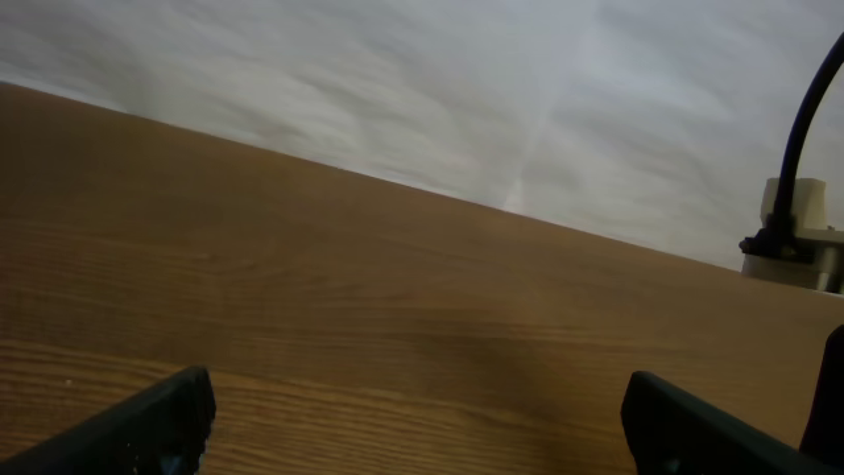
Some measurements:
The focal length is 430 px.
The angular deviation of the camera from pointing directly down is 62°.
